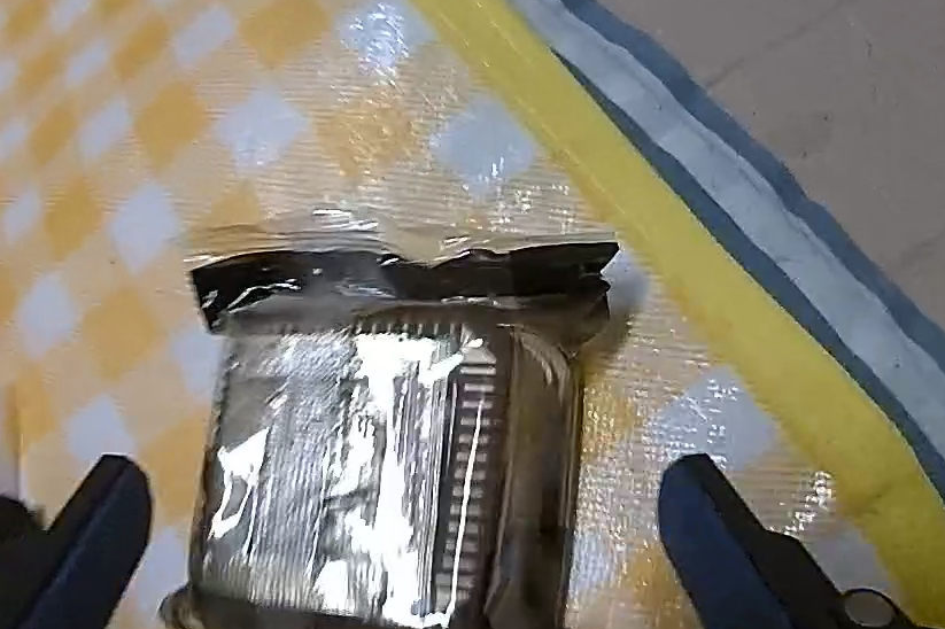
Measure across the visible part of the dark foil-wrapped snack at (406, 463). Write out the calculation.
True size ≈ 6.7 cm
Opposite edges: (205, 447), (578, 478)
Apparent size = sqrt((578 - 205)^2 + (478 - 447)^2) = 374 px
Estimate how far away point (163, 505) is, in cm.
15.0
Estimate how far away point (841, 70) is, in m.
0.16
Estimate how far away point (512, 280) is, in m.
0.12
